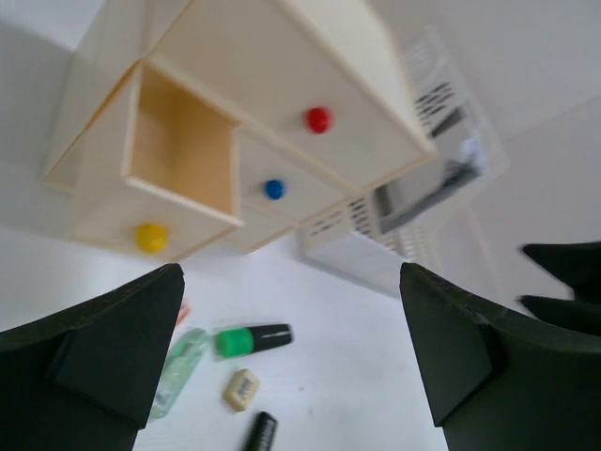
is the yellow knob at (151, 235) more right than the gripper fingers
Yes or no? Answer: no
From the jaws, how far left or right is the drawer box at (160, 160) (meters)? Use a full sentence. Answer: The side-to-side move that centers the gripper on the drawer box at (160, 160) is 0.107 m left.
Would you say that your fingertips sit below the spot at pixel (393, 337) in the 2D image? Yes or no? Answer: No.
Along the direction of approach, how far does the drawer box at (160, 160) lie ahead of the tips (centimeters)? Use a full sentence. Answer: Along the tool axis, the drawer box at (160, 160) sits beyond the tool tip by 14.5 cm.
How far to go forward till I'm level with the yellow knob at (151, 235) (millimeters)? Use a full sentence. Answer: The fingertips would draw level with the yellow knob at (151, 235) after a forward move of 51 mm.
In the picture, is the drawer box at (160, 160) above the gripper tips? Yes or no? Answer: Yes.
